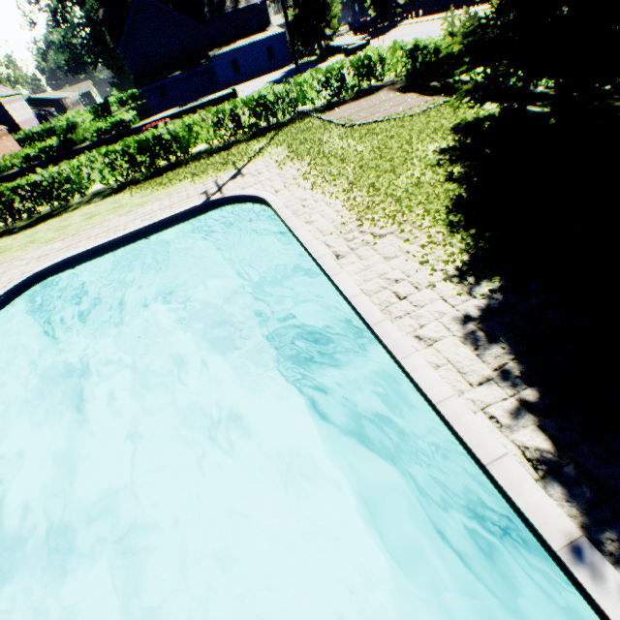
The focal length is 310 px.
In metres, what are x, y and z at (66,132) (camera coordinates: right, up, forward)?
(-22.26, 16.24, 28.33)

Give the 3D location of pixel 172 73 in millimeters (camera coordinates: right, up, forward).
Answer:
(-17397, 30061, 39344)

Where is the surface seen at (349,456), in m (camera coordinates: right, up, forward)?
(0.79, -2.97, 6.28)

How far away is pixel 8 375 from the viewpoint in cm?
978

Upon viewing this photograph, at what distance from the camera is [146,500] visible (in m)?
6.75

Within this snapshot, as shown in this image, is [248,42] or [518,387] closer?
[518,387]

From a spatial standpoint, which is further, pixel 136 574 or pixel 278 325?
pixel 278 325

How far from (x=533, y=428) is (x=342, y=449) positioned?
147 inches

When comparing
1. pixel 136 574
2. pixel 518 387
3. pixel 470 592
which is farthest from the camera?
pixel 136 574

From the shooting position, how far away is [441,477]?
5449mm

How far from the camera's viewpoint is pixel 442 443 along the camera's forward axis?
181 inches

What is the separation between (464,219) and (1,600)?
39.7 ft

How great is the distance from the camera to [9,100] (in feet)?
167

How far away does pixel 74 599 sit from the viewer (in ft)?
18.7

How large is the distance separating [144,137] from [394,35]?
3573 centimetres

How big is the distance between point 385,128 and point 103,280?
12.7 meters

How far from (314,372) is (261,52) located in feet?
159

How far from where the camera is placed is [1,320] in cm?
1021

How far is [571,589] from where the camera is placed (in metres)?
2.95

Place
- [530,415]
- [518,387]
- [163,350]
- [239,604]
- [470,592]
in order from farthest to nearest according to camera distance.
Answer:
[163,350] > [239,604] > [470,592] > [518,387] > [530,415]

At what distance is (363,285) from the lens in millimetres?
6109

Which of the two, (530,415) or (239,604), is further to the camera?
(239,604)

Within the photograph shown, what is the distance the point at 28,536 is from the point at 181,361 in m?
5.01
